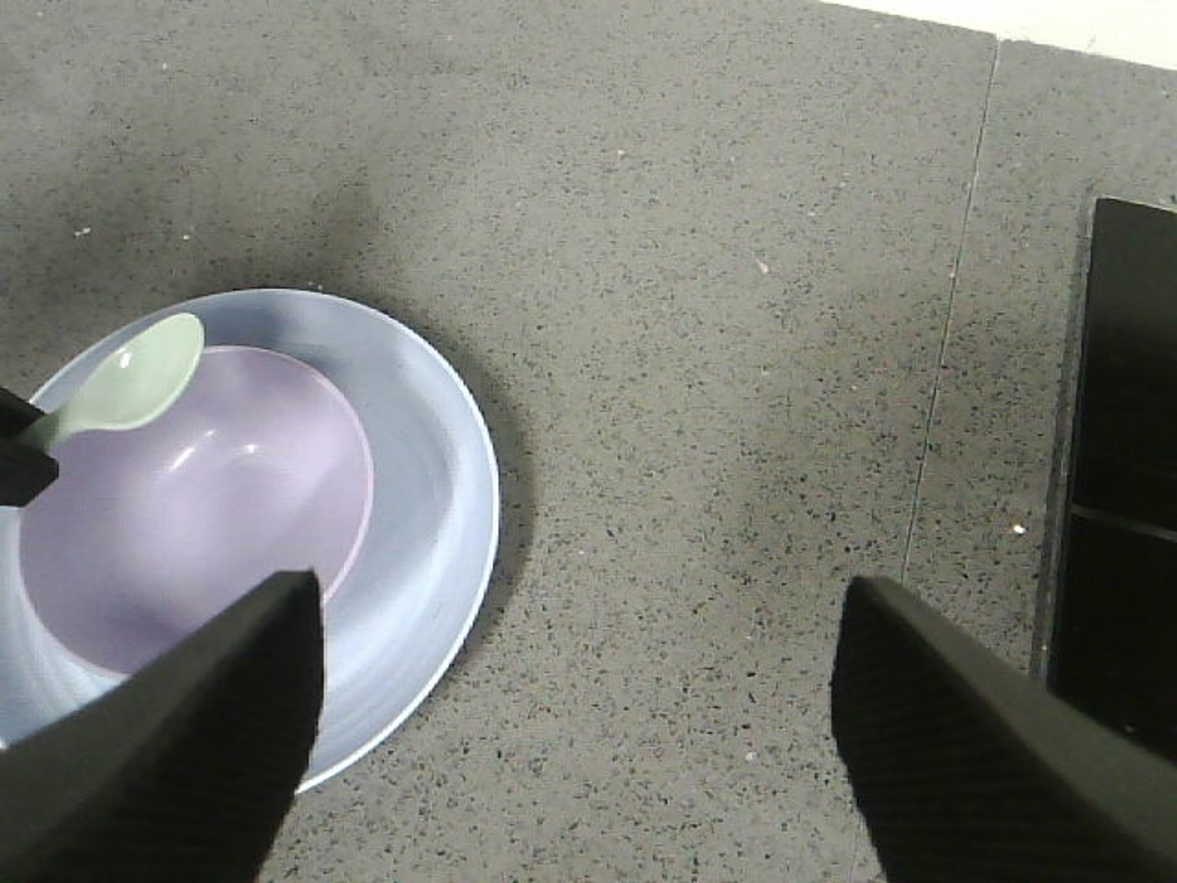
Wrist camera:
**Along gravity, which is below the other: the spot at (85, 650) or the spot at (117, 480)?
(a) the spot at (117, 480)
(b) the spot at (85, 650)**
a

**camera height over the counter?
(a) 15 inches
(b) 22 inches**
a

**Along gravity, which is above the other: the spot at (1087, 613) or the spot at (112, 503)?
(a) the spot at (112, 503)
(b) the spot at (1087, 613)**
a

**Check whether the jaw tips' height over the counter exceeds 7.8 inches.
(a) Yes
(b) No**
a

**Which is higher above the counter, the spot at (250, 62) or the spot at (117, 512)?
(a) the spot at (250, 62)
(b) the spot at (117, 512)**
b

